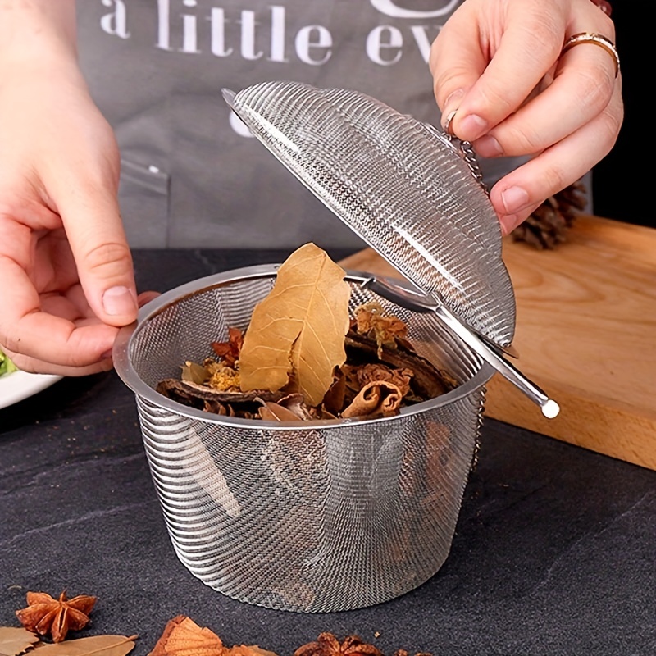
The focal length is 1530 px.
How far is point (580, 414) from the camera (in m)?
0.639
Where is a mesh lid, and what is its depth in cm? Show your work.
Position in the image: (391, 192)
Opposite edges: (261, 84), (514, 302)
Apparent size = √((514 − 261)² + (302 − 84)²) = 334 px
Actual size ≈ 11.6 cm
Distance = focal length × actual size / apparent size = 1530 × 11.6 / 334 = 53.1 cm
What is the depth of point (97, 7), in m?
0.800
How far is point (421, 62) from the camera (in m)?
0.809
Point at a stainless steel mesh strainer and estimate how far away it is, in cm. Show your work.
Position in the image: (335, 467)
Opposite edges: (274, 607), (397, 115)
Apparent size = √((397 − 274)² + (607 − 115)²) = 507 px
Actual size ≈ 17.6 cm
Distance = focal length × actual size / apparent size = 1530 × 17.6 / 507 = 53.1 cm
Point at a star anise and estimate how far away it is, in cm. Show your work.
Position in the image: (55, 614)
Opposite edges: (16, 616), (90, 612)
Apparent size = √((90 − 16)² + (616 − 612)²) = 74 px
Actual size ≈ 2.5 cm
Distance = focal length × actual size / apparent size = 1530 × 2.5 / 74 = 51.7 cm
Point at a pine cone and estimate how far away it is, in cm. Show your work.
Position in the image: (553, 218)
Opposite edges: (526, 242), (585, 189)
Apparent size = √((585 − 526)² + (242 − 189)²) = 79 px
Actual size ≈ 4.2 cm
Distance = focal length × actual size / apparent size = 1530 × 4.2 / 79 = 81.3 cm
